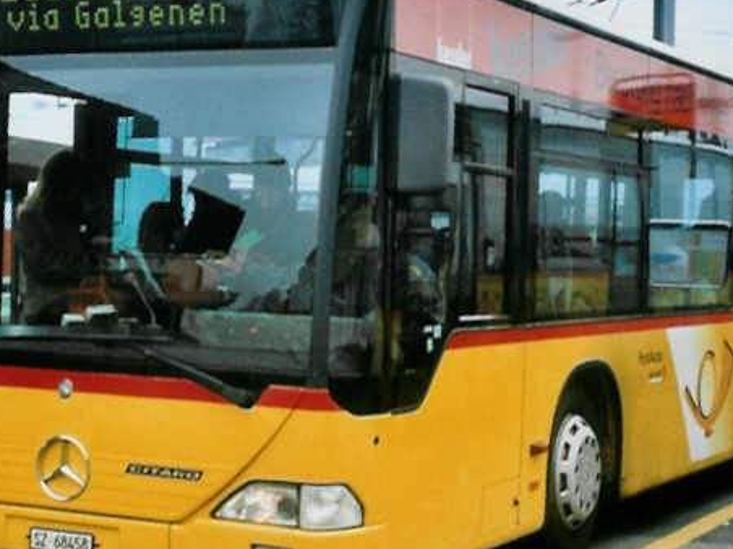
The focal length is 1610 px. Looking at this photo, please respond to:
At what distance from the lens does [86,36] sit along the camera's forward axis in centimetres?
685

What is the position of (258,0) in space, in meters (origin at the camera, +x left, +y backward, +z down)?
(0.44, -6.53, -1.11)

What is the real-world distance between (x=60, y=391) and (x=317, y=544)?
1.30m

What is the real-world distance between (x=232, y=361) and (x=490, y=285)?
5.17 feet

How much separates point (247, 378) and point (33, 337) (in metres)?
1.06

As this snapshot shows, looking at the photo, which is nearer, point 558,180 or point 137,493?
point 137,493

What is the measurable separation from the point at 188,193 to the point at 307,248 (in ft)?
1.95

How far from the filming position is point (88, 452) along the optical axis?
21.8 ft

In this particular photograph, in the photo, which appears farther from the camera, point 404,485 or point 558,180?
point 558,180

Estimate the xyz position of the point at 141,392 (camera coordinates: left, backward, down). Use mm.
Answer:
(910, -6508, 480)

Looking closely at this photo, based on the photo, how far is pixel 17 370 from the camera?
6794 mm

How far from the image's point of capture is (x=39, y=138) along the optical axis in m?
6.99

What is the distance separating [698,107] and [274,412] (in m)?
5.30

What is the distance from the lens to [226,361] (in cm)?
637

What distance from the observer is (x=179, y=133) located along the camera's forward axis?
6591 mm

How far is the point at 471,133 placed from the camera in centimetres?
732

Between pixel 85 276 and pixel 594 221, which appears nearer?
pixel 85 276

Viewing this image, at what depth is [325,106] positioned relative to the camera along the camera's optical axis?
632cm

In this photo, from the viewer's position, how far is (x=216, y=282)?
6.45 metres

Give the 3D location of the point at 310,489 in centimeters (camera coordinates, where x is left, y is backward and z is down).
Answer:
(22, -627, 84)

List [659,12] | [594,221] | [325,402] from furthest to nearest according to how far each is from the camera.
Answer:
[659,12], [594,221], [325,402]

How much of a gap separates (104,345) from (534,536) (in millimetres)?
2874

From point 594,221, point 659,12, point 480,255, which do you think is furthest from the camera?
point 659,12
